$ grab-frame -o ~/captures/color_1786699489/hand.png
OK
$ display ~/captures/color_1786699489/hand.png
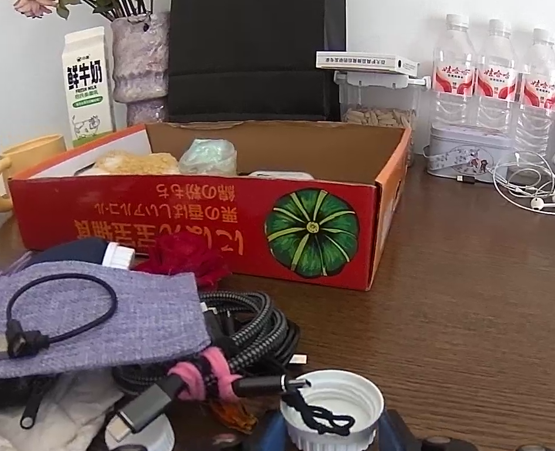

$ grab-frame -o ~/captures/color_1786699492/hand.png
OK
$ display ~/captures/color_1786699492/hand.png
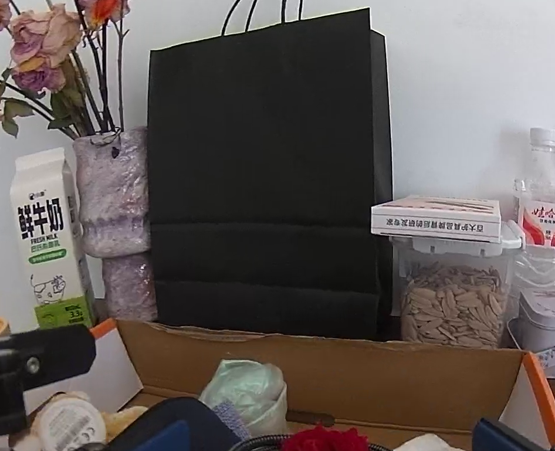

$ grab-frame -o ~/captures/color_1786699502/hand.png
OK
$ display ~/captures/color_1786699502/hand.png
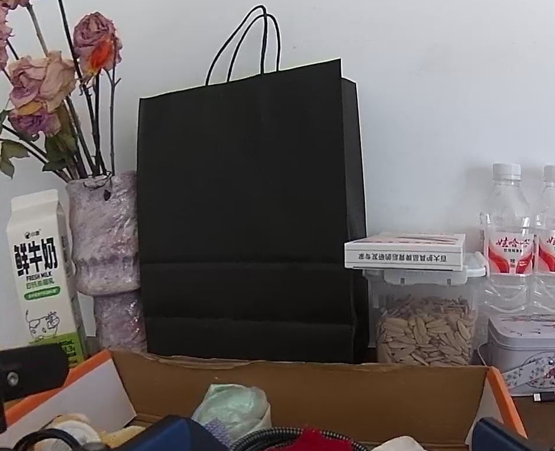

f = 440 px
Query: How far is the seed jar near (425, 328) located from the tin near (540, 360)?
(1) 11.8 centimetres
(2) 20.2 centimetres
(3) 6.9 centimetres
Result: 1
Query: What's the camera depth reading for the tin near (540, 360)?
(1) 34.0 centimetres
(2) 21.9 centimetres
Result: 1
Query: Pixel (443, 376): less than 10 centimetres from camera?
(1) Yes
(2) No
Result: 2
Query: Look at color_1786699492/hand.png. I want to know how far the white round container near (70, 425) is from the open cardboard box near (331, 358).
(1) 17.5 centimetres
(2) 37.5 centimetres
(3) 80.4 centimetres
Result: 1
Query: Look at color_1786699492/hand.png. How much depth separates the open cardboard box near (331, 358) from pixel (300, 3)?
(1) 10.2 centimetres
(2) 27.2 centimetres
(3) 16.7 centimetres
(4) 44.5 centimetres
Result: 3
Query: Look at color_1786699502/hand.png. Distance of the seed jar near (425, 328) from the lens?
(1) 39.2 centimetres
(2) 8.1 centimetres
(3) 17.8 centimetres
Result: 1
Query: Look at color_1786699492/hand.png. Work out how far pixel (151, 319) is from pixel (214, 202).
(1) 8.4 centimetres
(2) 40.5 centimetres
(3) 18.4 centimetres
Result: 3
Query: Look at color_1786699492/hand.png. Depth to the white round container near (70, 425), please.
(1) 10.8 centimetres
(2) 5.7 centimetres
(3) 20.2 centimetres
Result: 3
